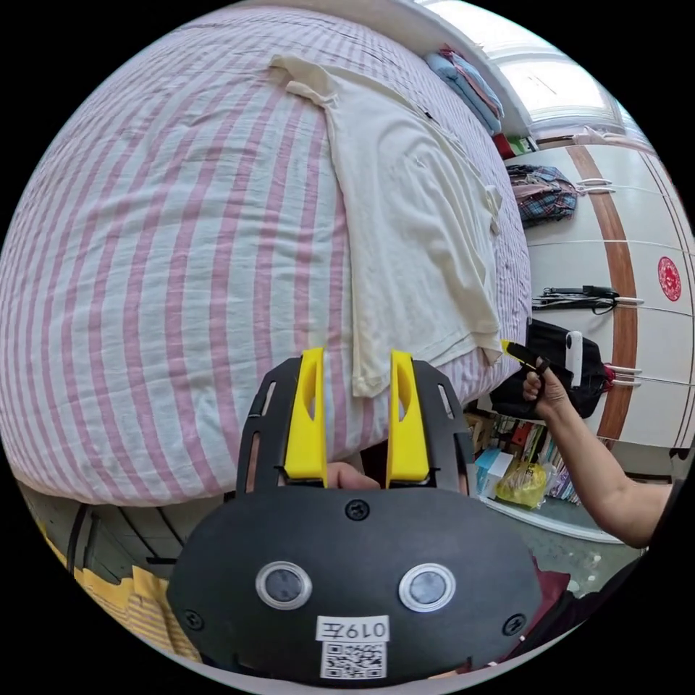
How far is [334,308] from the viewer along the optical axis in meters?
0.167

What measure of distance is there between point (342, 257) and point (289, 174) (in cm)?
9.1

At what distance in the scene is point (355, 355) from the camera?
0.589 ft

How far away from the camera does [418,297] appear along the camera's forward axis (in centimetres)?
21.7

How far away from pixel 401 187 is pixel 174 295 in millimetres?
255

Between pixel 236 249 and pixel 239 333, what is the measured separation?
0.061 metres

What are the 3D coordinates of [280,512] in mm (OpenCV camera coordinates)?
(-19, 44, 44)

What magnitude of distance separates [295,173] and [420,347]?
0.714 ft

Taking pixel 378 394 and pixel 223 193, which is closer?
pixel 223 193

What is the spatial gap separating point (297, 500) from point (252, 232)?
0.162 meters

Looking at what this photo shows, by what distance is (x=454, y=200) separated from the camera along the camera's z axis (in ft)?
0.813

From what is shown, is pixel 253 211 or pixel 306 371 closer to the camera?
pixel 306 371

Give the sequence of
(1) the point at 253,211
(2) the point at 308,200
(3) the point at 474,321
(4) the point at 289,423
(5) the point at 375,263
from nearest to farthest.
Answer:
(4) the point at 289,423 < (1) the point at 253,211 < (2) the point at 308,200 < (5) the point at 375,263 < (3) the point at 474,321

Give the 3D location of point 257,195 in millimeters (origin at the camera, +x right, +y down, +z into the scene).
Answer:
(-72, -122, 122)

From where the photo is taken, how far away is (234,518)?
0.040 metres

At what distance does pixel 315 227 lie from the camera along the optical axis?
15.2 cm

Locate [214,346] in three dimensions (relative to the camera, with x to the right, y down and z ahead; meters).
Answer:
(-0.091, -0.003, 0.119)

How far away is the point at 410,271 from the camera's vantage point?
0.209 m

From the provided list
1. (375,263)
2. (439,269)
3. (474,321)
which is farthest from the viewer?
(474,321)

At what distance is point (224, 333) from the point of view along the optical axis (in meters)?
0.122

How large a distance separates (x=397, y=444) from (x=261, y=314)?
121 mm

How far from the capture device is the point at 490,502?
1.075 m

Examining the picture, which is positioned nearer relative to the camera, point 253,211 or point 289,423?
point 289,423
